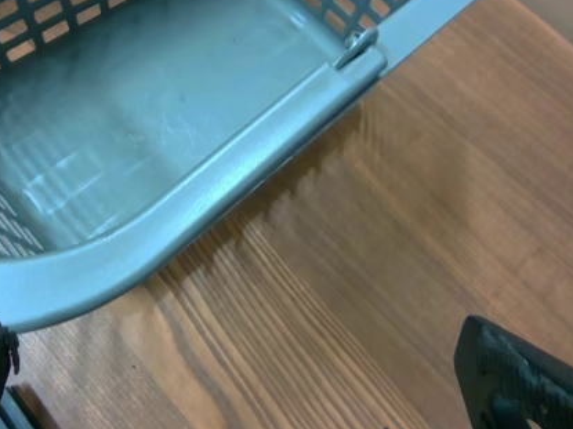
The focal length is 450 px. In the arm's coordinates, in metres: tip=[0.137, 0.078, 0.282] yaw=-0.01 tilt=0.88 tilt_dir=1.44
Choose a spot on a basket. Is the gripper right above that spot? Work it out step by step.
Basket: pixel (60, 86)
Spot straight below the gripper: (179, 369)
Error right in the picture ~ -0.127 m
Error up in the picture ~ 0.246 m
Picture right, in the arm's axes = (cos(yaw), sin(yaw)) = (cos(-0.01), sin(-0.01)) = (1.000, -0.010)
Picture up, in the arm's axes = (-sin(yaw), cos(yaw)) = (0.010, 1.000)
Move = error right * picture right + error up * picture up = -0.127 * (1.000, -0.010) + 0.246 * (0.010, 1.000) = (-0.125, 0.247) m
New position = tip + move = (0.137, 0.078) + (-0.125, 0.247) = (0.012, 0.325) m
Distance to move = sqrt((-0.125)**2 + 0.247**2) = 0.277 m
Lined up (within 0.02 m)? 0.277 >= 0.02, so no
